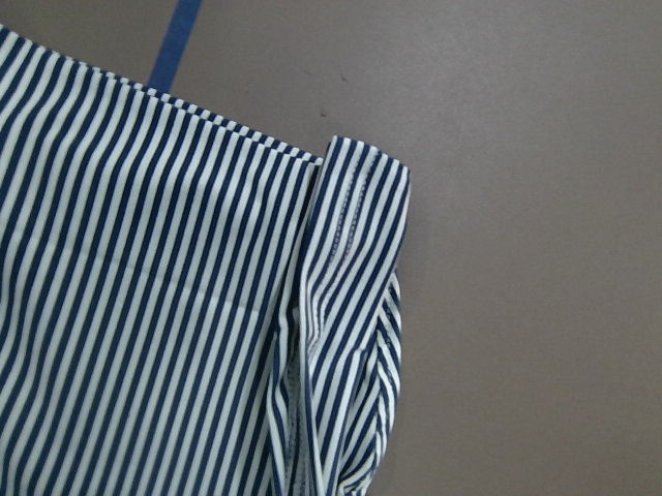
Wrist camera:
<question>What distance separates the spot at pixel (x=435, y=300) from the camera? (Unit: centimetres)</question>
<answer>Approximately 23 centimetres</answer>
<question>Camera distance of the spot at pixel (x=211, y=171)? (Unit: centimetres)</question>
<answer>Approximately 21 centimetres</answer>
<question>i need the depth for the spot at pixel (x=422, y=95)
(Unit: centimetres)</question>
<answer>Approximately 24 centimetres</answer>
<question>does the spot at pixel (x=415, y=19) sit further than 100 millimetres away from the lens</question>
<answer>Yes</answer>
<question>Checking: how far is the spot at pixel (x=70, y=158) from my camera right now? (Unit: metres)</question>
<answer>Approximately 0.20 metres</answer>
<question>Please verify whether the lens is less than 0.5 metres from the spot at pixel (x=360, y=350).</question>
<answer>Yes</answer>
